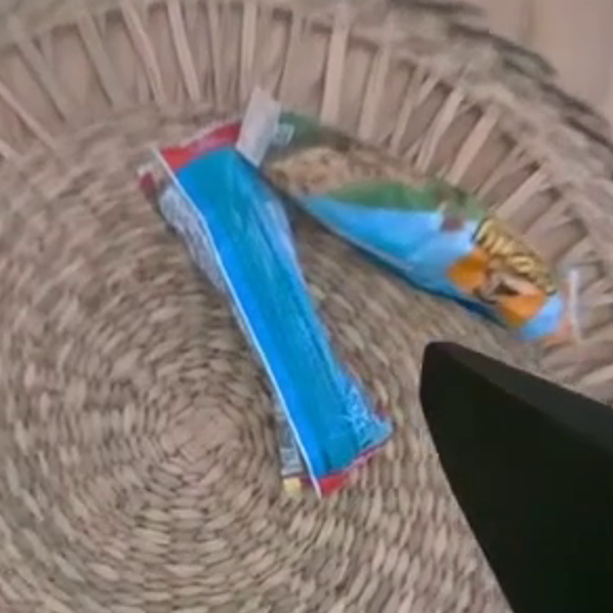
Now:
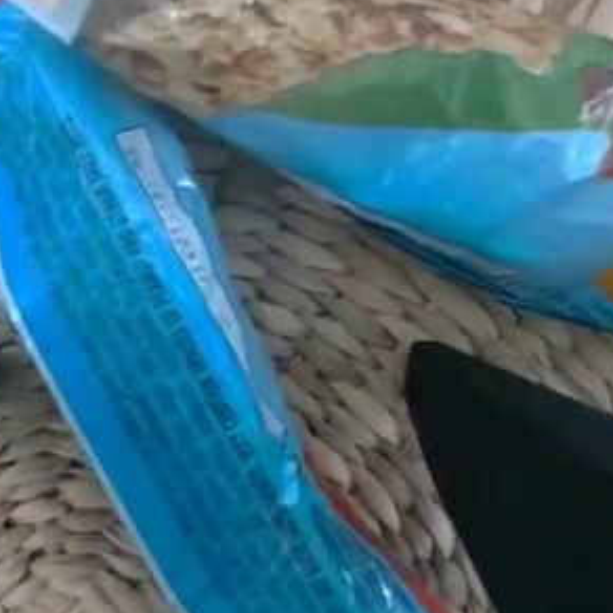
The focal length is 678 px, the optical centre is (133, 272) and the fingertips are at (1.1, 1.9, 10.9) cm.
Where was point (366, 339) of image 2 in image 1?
[353, 303]
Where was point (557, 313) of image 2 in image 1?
[430, 290]
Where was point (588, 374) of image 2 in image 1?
[448, 326]
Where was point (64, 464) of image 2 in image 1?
[211, 351]
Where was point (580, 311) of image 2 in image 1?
[438, 288]
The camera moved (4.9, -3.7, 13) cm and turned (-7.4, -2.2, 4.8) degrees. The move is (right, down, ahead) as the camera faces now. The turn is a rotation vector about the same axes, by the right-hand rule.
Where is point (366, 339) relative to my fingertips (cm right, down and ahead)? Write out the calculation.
In image 1: (353, 303)
Lens distortion: small
Without the rotation = (353, 303) rotated by (7.4, 2.2, -4.8) degrees = (381, 195)
Shift in y = 195 - 339 = -144 px
Pixels from centre = 195 - 272 = -77 px
Depth = (focal length * move down - pixels from centre * move ahead) / shift = (678 * (-3.7) - (-77) * 13) / (-144) = (-2508.6 - (-1001)) / (-144) = -1507.6 / (-144) = 10.5 cm
Right of the camera = (x - centre x) * depth / focal length = (366 - 133) * 10.5 / 678 = 3.6 cm
Down from the camera = (y - centre y) * depth / focal length = (339 - 272) * 10.5 / 678 = 1.0 cm
From the fingertips = (right, down, depth) - fingertips = (3.6, 1.0, 10.5) - (1.1, 1.9, 10.9) = (2.5, -0.9, -0.4) cm
Would closing now pinch that exact spot? maybe
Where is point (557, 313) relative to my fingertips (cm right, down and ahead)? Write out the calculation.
In image 1: (430, 290)
Lens distortion: small
Without the rotation = (430, 290) rotated by (7.4, 2.2, -4.8) degrees = (461, 175)
Shift in y = 175 - 313 = -138 px
Pixels from centre = 175 - 272 = -97 px
Depth = (focal length * move down - pixels from centre * move ahead) / shift = (678 * (-3.7) - (-97) * 13) / (-138) = (-2508.6 - (-1261)) / (-138) = -1247.6 / (-138) = 9.0 cm
Right of the camera = (x - centre x) * depth / focal length = (557 - 133) * 9.0 / 678 = 5.6 cm
Down from the camera = (y - centre y) * depth / focal length = (313 - 272) * 9.0 / 678 = 0.5 cm
From the fingertips = (right, down, depth) - fingertips = (5.6, 0.5, 9.0) - (1.1, 1.9, 10.9) = (4.5, -1.4, -1.9) cm
Would closing now pinch that exact spot? no
